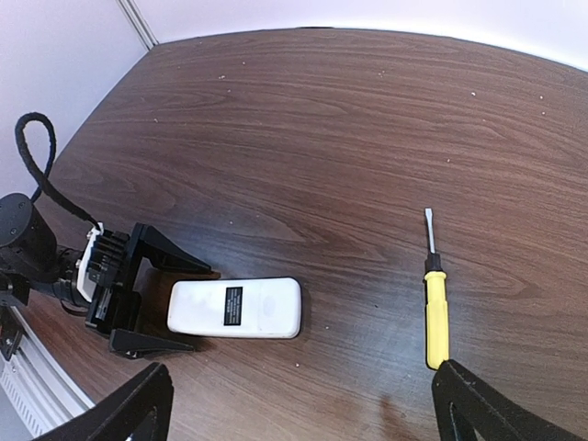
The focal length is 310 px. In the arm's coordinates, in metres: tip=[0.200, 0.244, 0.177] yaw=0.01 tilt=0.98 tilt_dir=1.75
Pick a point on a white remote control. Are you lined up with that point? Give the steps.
White remote control: pixel (254, 308)
Going straight down, the gripper lands at: (353, 386)
Error right in the image ≈ -0.081 m
Error up in the image ≈ 0.072 m
Image right, in the arm's axes = (cos(yaw), sin(yaw)) = (cos(0.01), sin(0.01)) = (1.000, 0.010)
Image up, in the arm's axes = (-sin(yaw), cos(yaw)) = (-0.010, 1.000)
Move = error right × image right + error up × image up = -0.081 × (1.000, 0.010) + 0.072 × (-0.010, 1.000) = (-0.082, 0.071) m
New position = tip + move = (0.200, 0.244) + (-0.082, 0.071) = (0.118, 0.315) m
Length of the move = √((-0.082)² + 0.071²) = 0.108 m
Lined up (within 0.02 m)? 0.108 ≥ 0.02, so no
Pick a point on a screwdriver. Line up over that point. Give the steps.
Screwdriver: pixel (437, 316)
Going straight down, the gripper lands at: (353, 386)
Error right in the image ≈ 0.074 m
Error up in the image ≈ 0.049 m
Image right, in the arm's axes = (cos(yaw), sin(yaw)) = (cos(0.01), sin(0.01)) = (1.000, 0.010)
Image up, in the arm's axes = (-sin(yaw), cos(yaw)) = (-0.010, 1.000)
Move = error right × image right + error up × image up = 0.074 × (1.000, 0.010) + 0.049 × (-0.010, 1.000) = (0.074, 0.050) m
New position = tip + move = (0.200, 0.244) + (0.074, 0.050) = (0.274, 0.294) m
Length of the move = √(0.074² + 0.050²) = 0.089 m
Lined up already (within 0.02 m)? 0.089 ≥ 0.02, so no
